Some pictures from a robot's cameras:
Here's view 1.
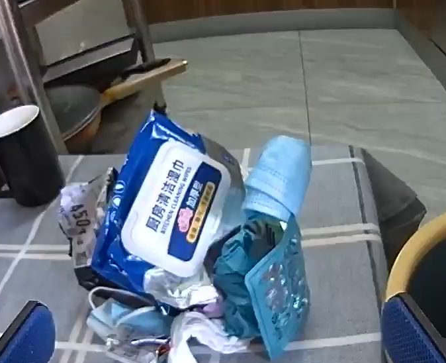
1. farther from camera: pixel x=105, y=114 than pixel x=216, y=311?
yes
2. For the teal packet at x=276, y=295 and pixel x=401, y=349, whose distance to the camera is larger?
the teal packet at x=276, y=295
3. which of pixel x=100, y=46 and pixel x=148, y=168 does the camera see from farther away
pixel x=100, y=46
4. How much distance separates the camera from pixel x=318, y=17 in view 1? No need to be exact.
1630 millimetres
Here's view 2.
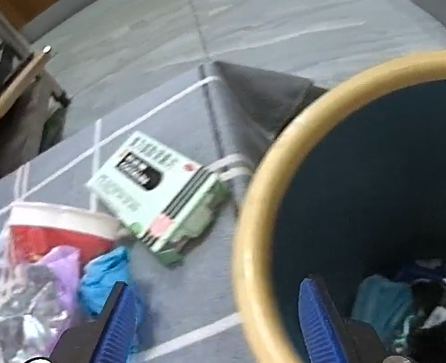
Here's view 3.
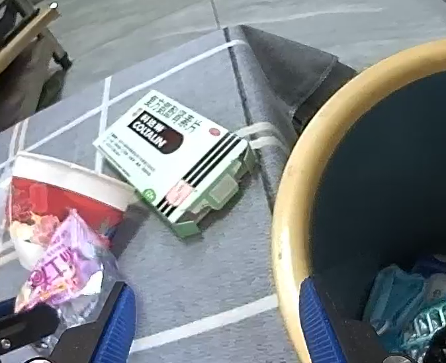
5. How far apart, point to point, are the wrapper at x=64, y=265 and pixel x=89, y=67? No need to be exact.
827 millimetres
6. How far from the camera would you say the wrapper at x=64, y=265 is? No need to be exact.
222 millimetres
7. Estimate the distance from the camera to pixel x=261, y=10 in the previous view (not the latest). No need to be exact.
905 millimetres
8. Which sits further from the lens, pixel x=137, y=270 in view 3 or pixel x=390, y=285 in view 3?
pixel x=390, y=285 in view 3
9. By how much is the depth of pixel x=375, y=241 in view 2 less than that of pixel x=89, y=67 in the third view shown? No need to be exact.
586 millimetres
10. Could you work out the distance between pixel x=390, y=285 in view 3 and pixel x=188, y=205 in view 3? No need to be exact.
218 millimetres
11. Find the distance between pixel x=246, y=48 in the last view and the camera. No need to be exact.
355 millimetres
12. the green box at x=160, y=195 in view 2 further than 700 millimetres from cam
no
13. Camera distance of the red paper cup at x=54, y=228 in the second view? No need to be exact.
293 millimetres
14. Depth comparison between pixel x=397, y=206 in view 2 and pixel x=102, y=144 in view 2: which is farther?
pixel x=102, y=144 in view 2
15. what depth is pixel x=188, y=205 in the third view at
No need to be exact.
245 millimetres
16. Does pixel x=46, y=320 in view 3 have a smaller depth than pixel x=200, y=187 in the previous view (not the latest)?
yes
